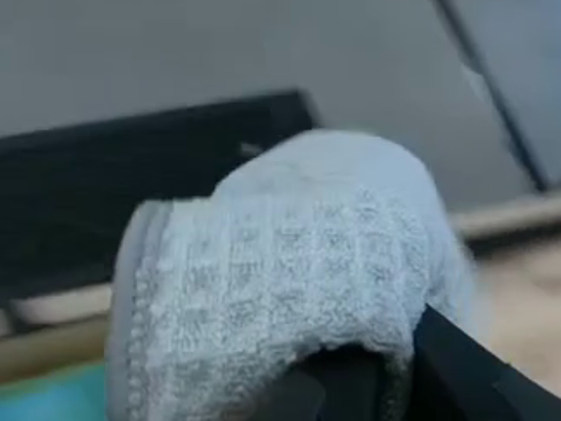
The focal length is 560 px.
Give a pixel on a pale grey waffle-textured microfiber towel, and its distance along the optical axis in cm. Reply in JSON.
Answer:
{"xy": [276, 279], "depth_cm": 8.5}

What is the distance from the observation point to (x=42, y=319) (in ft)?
1.198

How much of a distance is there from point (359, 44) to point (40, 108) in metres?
0.960

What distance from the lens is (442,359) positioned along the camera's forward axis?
0.245 ft

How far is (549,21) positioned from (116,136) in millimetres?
1872

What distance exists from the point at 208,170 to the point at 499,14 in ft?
5.483

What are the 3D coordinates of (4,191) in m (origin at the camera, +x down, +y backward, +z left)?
(-0.023, -0.736, 0.345)

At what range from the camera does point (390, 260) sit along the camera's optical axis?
0.090 meters

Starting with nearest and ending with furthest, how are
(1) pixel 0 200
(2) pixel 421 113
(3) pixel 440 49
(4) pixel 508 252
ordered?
(4) pixel 508 252 < (1) pixel 0 200 < (2) pixel 421 113 < (3) pixel 440 49

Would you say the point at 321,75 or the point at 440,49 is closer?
the point at 321,75

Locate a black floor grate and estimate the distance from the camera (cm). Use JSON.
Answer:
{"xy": [33, 194], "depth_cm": 73.8}

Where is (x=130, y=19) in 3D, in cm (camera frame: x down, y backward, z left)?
(-55.7, -169.7, 43.3)

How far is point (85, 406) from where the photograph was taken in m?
0.318

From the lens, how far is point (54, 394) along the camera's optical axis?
323 millimetres

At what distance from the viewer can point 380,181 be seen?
0.105 m

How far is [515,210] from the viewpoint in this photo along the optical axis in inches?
19.46

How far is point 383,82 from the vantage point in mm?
1743

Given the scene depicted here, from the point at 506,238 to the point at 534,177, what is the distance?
1319 mm

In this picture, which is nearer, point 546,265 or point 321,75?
point 546,265
